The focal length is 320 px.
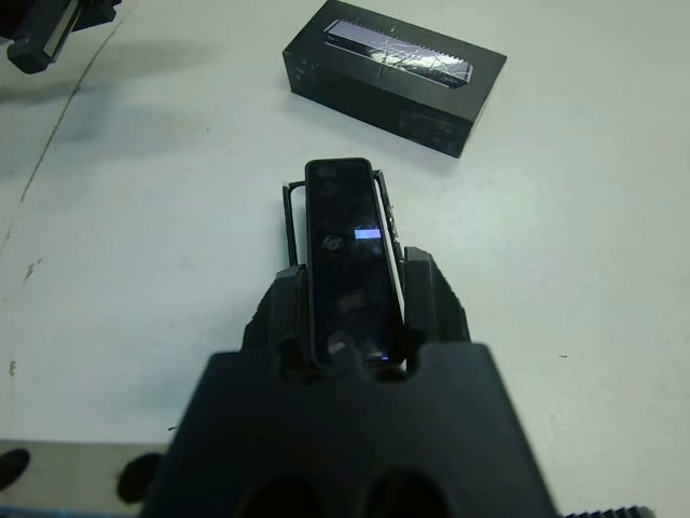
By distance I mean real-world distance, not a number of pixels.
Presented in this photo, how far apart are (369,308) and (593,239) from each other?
142mm

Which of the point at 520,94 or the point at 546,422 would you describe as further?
the point at 520,94

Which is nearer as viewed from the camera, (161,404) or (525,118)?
(161,404)

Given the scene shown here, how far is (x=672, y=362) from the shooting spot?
0.150m

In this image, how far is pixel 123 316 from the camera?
0.533 ft

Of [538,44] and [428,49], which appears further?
[538,44]

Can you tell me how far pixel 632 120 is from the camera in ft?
0.656

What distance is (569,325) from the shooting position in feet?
0.516

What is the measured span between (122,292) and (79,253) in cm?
3.8

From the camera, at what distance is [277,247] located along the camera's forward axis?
0.174 m

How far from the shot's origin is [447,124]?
0.181m

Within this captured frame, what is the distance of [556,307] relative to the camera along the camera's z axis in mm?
160

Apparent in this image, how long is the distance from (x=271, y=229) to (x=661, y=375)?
0.208 m

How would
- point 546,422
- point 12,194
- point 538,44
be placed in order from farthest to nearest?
point 538,44 > point 12,194 > point 546,422

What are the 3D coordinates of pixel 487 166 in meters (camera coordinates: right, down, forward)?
(0.078, -0.066, 0.190)

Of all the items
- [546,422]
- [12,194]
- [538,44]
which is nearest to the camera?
[546,422]

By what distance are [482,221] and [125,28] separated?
0.302 meters

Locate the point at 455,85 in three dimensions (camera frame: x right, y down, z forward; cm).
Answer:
(5.7, -11.0, 18.4)

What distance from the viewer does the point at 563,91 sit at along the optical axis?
0.209 m

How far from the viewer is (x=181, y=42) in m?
0.232

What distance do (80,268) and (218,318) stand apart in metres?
0.085

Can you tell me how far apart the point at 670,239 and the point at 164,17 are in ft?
1.230

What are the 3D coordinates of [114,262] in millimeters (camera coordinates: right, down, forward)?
(-131, -8, 172)
